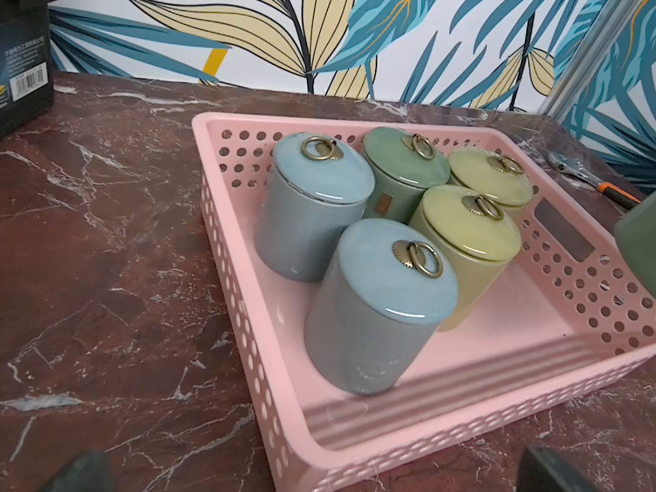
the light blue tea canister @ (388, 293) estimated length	4.3 in
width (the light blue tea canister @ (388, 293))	2.8 in
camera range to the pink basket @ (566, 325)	16.0 in
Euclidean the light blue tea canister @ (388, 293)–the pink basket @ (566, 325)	10.2 in
